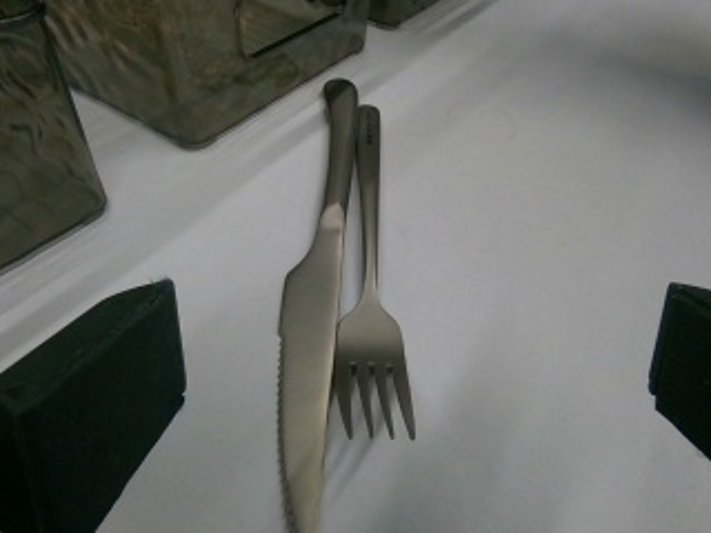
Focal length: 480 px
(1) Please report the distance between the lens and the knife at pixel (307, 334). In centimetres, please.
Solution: 16.7 centimetres.
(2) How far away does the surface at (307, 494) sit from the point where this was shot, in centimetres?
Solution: 13.3 centimetres.
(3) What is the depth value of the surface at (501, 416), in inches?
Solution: 6.2 inches.
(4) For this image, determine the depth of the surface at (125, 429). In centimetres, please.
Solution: 7.3 centimetres.
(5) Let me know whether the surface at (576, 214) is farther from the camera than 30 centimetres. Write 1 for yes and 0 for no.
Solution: 0
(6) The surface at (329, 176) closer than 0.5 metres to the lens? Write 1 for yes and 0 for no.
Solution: 1
